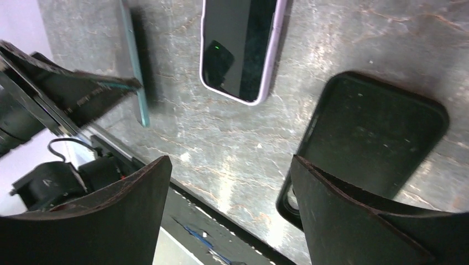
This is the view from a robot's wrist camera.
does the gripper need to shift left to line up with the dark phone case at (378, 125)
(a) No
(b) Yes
(a) No
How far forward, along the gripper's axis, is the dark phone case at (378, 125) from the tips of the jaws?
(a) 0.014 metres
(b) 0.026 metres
(b) 0.026 metres
